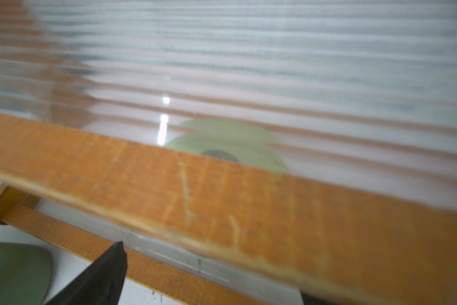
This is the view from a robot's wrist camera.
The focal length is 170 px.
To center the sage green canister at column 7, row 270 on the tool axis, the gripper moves 17.5 centimeters left and 6.6 centimeters down.
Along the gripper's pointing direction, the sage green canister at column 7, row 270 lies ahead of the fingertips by 2.7 centimeters.
